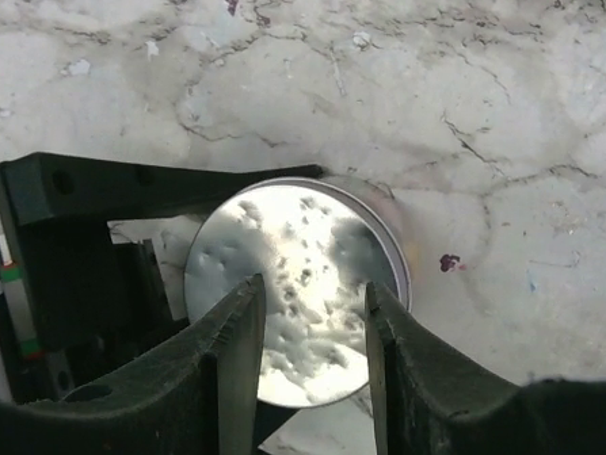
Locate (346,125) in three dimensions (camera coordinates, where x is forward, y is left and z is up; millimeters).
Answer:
(237, -20, 46)

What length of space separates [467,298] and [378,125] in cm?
8.8

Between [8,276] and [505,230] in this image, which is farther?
[505,230]

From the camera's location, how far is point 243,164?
0.841 feet

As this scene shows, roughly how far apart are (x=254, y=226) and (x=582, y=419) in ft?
0.525

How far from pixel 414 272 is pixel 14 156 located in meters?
0.221

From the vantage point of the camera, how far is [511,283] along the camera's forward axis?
0.231 meters

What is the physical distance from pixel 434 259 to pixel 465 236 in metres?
0.018

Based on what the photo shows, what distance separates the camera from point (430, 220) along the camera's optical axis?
0.236m

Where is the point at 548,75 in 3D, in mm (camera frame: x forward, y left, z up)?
(209, -100, 62)

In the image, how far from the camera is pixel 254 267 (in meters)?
0.190

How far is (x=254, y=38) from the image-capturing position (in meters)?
0.241

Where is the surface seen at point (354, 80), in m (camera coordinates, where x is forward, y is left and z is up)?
(0.232, -0.023, 0.065)

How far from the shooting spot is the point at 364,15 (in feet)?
0.738

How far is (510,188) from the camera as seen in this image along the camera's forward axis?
0.223 metres

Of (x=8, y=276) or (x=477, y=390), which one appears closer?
(x=477, y=390)

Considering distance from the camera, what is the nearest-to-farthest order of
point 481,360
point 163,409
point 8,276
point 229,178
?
point 163,409 < point 8,276 < point 229,178 < point 481,360

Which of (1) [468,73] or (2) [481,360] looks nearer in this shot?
(1) [468,73]

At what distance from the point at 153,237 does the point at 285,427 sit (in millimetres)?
121

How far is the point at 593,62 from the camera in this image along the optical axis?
0.666 ft

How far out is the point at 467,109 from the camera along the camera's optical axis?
0.725 ft

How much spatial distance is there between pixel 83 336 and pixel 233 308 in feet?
0.262

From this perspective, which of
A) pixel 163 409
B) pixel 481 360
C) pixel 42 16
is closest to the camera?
pixel 163 409
